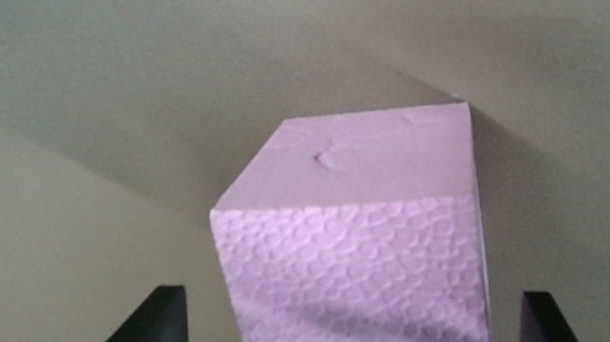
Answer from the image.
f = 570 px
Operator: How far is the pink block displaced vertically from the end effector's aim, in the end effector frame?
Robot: 0.036 metres up
